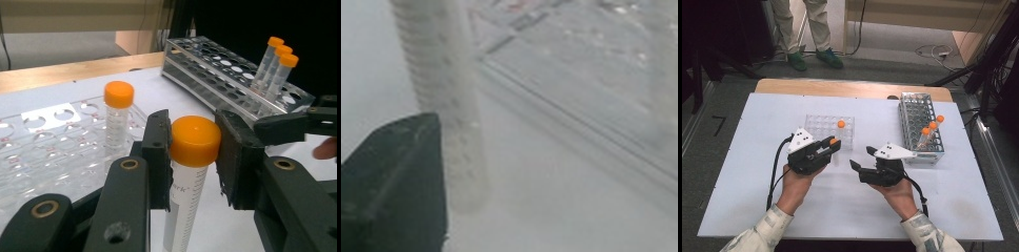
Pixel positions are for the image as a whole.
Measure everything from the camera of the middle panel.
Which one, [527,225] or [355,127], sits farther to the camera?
[355,127]

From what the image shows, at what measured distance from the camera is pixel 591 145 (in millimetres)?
249

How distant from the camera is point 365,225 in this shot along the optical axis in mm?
71

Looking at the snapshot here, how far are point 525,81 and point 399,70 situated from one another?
6.9 cm

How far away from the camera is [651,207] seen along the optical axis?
22.1 centimetres

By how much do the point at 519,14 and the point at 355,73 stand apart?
0.099 m

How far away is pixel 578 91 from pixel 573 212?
73mm

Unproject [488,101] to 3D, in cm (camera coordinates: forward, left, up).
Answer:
(28.0, 0.9, 1.2)

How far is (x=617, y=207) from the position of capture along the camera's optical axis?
8.78 inches

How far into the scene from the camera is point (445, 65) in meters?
0.144

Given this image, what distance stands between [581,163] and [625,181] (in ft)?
0.070

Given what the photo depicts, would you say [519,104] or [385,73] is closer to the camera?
[519,104]

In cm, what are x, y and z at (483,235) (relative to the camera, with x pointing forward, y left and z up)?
(22.3, 1.0, -4.4)

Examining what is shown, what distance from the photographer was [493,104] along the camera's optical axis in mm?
278

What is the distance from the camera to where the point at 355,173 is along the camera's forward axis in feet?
0.272

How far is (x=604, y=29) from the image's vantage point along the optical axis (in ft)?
0.722

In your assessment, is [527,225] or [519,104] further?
[519,104]

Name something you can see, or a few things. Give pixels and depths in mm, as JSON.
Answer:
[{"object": "held tube", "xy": [440, 39], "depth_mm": 140}]
